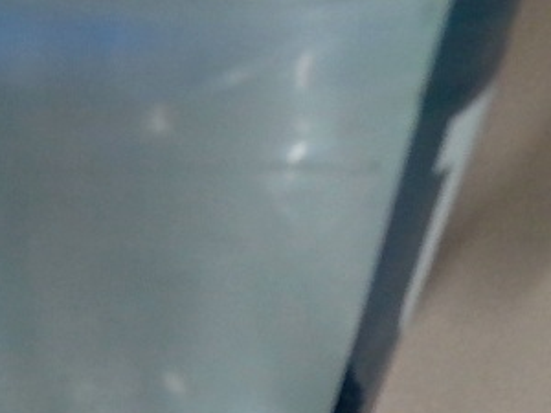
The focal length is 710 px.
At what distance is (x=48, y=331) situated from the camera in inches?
3.76

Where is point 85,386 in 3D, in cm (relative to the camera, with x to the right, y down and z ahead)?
(-2.7, 2.5, 9.7)

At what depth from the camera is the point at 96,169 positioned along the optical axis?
3.78 inches

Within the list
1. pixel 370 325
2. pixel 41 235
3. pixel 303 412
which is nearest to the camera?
pixel 41 235

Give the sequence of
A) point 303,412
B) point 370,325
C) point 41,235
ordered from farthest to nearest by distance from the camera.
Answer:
1. point 370,325
2. point 303,412
3. point 41,235

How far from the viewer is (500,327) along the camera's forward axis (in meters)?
0.161

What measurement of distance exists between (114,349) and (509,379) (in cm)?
10.7

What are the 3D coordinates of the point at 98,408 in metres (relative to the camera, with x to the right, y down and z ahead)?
(-0.025, 0.029, 0.098)

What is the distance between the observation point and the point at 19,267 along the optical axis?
94mm

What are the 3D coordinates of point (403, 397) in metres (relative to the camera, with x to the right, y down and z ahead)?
(0.030, 0.046, 0.175)

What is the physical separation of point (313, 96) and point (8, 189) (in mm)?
47

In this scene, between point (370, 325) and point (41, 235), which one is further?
point (370, 325)

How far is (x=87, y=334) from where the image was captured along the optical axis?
9.7 centimetres

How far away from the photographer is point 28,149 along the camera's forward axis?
9.5 cm

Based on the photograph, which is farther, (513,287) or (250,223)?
(513,287)

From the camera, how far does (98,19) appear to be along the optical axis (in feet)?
0.320

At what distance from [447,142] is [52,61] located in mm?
71

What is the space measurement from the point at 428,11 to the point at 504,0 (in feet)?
0.045

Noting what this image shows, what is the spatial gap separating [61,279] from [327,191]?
0.043 meters

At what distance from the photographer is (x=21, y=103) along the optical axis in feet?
0.310

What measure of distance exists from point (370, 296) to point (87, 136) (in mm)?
65

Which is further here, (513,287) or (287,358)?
(513,287)

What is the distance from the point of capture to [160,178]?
0.099m
